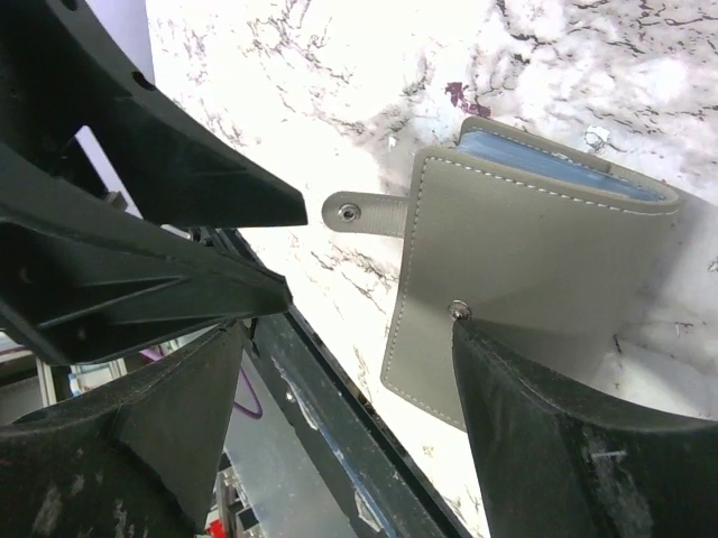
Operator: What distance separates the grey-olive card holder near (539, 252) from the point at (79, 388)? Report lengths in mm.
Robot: Approximately 2957 millimeters
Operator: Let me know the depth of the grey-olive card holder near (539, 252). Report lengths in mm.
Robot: Approximately 126 millimeters
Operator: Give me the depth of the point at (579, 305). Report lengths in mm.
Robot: Approximately 128 millimeters
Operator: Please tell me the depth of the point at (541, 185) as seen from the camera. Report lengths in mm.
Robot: Approximately 118 millimeters
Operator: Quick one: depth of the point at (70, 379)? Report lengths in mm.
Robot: Approximately 2509 millimeters
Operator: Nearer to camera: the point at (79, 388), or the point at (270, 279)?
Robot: The point at (270, 279)
